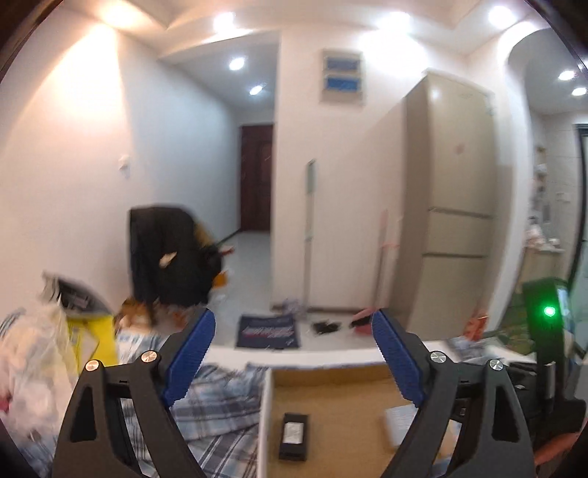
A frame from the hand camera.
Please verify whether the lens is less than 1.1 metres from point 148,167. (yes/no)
No

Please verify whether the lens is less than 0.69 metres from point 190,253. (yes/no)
No

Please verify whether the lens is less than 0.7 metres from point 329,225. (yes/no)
No

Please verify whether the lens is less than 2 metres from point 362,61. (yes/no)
Yes

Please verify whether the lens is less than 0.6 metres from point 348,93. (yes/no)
No

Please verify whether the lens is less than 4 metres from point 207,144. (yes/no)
Yes

